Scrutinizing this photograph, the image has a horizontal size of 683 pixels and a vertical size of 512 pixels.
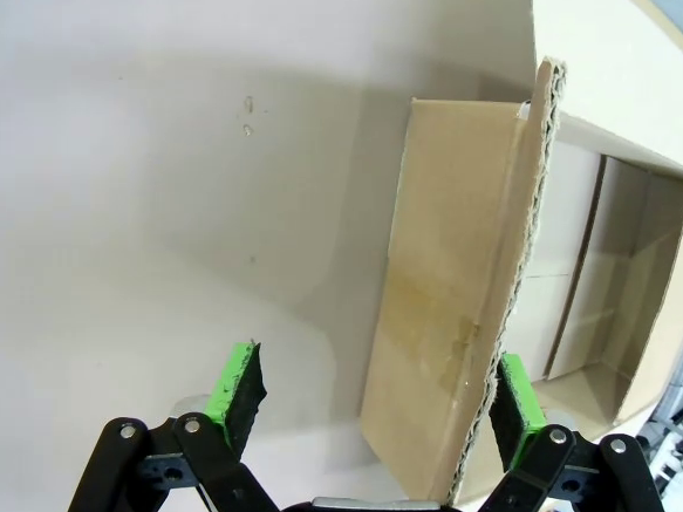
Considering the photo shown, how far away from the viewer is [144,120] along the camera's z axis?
8.14 inches

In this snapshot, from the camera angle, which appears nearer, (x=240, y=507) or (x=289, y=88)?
(x=240, y=507)

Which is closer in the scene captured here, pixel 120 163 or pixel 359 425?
pixel 120 163

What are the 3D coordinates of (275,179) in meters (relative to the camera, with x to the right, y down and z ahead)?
(-0.039, -0.045, 0.247)

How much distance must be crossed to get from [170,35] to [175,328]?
0.569 ft

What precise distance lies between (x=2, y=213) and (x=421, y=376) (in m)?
0.257

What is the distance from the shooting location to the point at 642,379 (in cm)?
32.5

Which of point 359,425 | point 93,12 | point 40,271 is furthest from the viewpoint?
point 359,425

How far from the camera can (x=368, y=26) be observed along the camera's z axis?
237 millimetres

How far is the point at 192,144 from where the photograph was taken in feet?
0.727

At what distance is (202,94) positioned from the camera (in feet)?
0.704

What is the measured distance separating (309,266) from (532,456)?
204 mm

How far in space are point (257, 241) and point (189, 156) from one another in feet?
0.216

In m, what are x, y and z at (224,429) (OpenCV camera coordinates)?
(-0.030, 0.044, 0.100)

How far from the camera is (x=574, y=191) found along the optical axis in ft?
1.141

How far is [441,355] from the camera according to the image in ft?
0.686

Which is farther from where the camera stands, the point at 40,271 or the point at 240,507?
the point at 40,271

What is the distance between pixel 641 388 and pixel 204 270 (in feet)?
1.335

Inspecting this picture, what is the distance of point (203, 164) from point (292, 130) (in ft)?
0.182

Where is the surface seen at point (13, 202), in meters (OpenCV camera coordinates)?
(-0.185, -0.030, 0.188)

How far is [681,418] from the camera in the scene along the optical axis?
1331mm

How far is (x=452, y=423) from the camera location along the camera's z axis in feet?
0.628

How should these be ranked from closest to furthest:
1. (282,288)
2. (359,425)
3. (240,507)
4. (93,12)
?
(240,507) < (93,12) < (282,288) < (359,425)
